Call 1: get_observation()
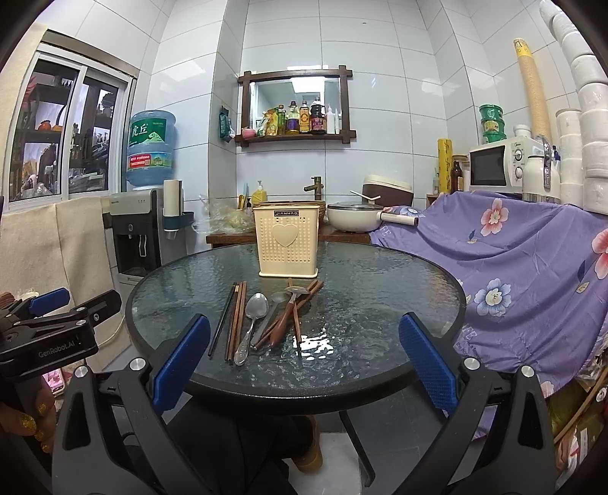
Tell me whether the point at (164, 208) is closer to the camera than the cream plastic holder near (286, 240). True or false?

False.

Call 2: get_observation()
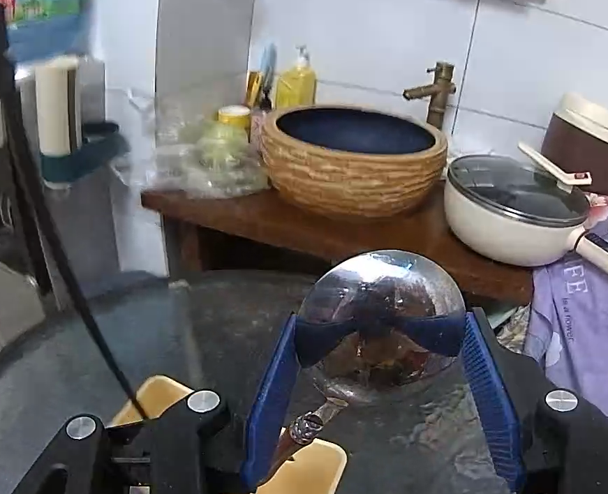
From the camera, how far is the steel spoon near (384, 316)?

Approx. 11.0 cm.

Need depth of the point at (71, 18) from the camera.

Approx. 72.1 cm.

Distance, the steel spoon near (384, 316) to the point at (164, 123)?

Approx. 85.0 cm.

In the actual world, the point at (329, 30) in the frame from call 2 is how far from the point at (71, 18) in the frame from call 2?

Approx. 64.3 cm.

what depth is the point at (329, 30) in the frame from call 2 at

Approx. 100.7 cm.

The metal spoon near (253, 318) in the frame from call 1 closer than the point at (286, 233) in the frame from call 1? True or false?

True.

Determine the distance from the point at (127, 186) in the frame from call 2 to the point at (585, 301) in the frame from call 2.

Approx. 92.0 cm.

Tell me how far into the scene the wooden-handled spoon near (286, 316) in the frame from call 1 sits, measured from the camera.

Approx. 32.3 cm.

